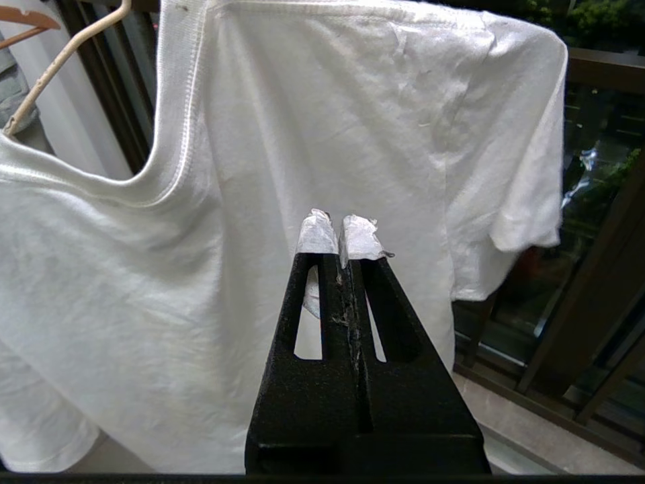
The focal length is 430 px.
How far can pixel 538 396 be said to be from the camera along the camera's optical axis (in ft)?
3.261

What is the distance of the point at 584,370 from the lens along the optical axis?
90.3 cm

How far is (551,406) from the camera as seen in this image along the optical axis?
0.973m

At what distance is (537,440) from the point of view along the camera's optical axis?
958mm

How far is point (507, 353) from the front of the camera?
1011 millimetres

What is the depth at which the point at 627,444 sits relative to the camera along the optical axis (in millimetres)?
901

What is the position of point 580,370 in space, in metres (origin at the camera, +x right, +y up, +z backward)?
(0.516, -0.258, -0.908)

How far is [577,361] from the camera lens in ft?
2.937

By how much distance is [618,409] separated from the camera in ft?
2.969

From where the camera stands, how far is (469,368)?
1061mm
